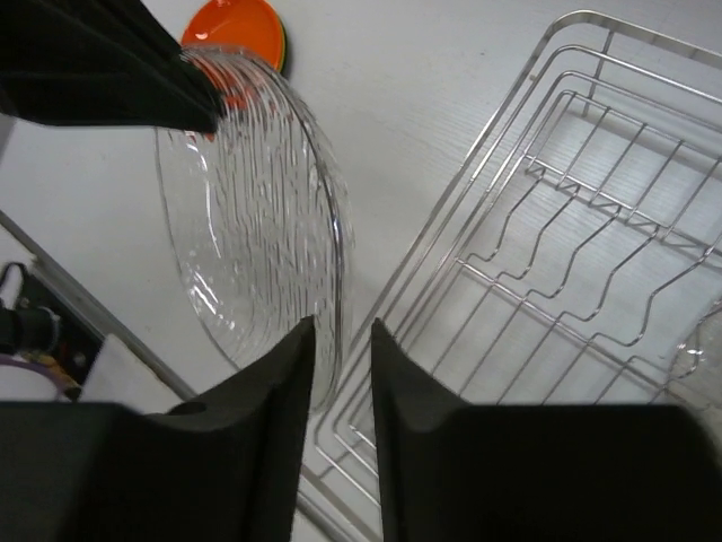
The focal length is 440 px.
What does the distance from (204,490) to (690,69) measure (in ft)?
1.527

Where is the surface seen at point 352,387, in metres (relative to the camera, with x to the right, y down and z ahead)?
(-0.009, 0.115, 0.464)

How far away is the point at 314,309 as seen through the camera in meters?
0.194

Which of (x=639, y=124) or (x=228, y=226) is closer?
(x=228, y=226)

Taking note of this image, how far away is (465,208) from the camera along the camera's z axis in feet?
1.399

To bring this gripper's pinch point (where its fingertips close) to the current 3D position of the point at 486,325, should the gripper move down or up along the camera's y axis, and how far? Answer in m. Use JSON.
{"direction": "down", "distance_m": 0.028}

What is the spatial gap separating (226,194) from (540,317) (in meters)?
0.293

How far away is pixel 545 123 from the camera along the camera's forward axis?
0.401 metres

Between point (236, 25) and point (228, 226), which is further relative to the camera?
point (236, 25)

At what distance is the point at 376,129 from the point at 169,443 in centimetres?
45.7

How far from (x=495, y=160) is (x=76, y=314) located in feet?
1.950

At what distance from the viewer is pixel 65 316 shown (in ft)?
2.061

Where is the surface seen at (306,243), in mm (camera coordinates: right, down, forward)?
(-25, -16, 201)

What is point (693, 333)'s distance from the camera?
35.0 cm

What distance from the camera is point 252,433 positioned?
7.2 cm

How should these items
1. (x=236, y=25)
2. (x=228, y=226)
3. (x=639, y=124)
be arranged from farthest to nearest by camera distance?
(x=236, y=25) → (x=639, y=124) → (x=228, y=226)

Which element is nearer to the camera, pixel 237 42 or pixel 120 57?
pixel 120 57

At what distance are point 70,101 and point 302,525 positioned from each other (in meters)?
0.451

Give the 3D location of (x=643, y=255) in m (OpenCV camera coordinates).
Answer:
(0.237, -0.018, 0.367)

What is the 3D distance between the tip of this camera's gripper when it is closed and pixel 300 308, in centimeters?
5.6

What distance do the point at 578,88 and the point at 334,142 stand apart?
243mm

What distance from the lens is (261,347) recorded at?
217mm

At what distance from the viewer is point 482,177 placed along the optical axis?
42.2 cm

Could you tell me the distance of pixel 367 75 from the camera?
0.473m

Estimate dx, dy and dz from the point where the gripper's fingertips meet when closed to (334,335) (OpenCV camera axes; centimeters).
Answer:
(-0.5, 0.8, 3.5)

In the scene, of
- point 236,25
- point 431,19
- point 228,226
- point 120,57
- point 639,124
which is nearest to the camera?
point 120,57

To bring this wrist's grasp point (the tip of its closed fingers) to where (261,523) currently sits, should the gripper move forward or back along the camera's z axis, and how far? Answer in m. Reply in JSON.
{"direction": "back", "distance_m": 0.070}
